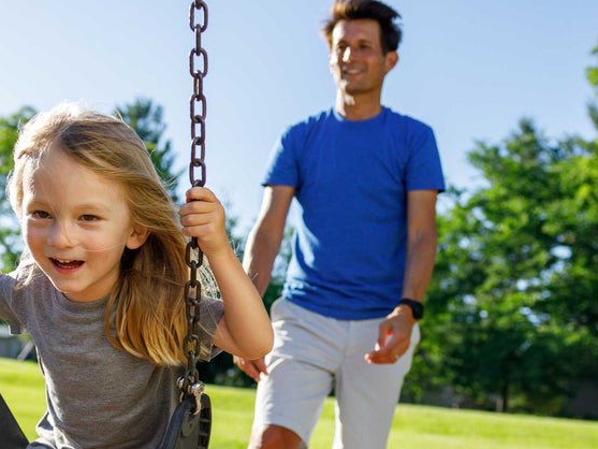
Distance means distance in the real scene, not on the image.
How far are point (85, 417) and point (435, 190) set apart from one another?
5.90ft

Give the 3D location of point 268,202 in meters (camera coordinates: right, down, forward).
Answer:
(-0.13, -0.09, 3.80)

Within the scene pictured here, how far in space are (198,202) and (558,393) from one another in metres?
35.9

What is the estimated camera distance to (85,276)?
234 centimetres

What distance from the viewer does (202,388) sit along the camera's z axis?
7.34 feet

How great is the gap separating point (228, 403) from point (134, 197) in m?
15.8

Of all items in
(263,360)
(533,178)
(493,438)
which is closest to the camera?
(263,360)

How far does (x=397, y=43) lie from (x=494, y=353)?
32144 mm

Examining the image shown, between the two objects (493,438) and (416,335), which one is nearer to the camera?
(416,335)

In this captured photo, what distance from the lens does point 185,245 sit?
258cm

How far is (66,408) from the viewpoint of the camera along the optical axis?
251 centimetres

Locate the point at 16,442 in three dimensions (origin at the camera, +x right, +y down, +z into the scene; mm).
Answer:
(-819, 631, 2606)

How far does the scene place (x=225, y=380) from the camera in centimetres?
4037

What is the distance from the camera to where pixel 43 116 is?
2.53m

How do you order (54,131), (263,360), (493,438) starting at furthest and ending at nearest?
(493,438), (263,360), (54,131)

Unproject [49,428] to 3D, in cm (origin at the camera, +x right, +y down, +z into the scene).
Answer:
(-73, 59, 262)

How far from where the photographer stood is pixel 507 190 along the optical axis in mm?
34389

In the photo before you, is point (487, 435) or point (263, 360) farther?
point (487, 435)

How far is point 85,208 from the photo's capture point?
7.52 feet

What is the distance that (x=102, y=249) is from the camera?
2.31m

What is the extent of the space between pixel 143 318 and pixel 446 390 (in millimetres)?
45509

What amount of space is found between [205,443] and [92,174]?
2.45ft

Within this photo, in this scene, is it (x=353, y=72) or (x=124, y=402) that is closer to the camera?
(x=124, y=402)
